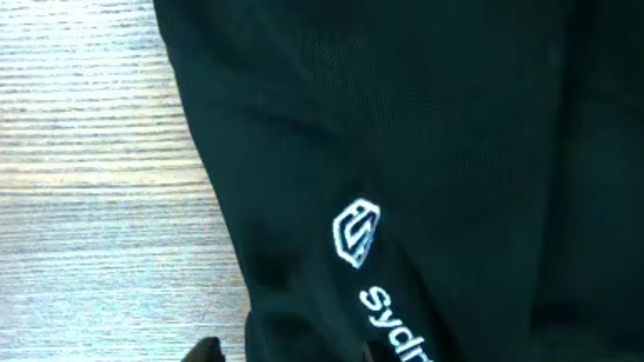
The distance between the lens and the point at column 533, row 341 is 17.6 cm.
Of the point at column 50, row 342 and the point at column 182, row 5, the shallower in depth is the point at column 182, row 5.
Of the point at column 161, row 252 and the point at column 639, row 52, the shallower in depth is the point at column 639, row 52.
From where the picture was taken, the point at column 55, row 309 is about 19.8 cm away.
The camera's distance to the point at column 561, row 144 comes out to 15.0 cm.
